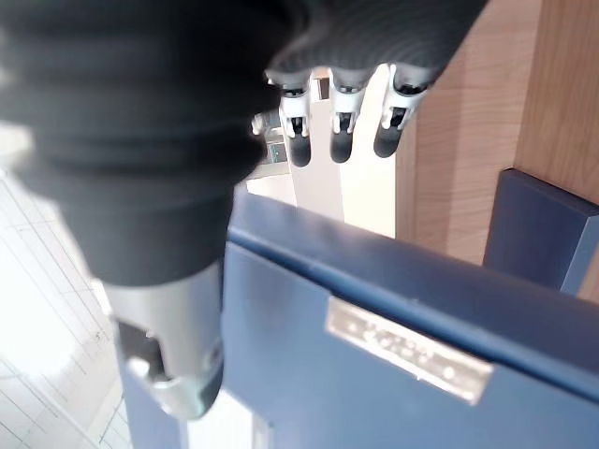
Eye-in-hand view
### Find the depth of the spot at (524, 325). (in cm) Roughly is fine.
12 cm.

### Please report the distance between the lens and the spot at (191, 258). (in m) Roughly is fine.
0.07 m.

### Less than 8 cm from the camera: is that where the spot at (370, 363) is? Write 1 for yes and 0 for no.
0

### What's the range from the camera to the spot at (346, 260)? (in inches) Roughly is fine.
5 in.

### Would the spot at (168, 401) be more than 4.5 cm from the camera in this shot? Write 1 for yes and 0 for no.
1

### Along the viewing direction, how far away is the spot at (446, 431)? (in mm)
136 mm.

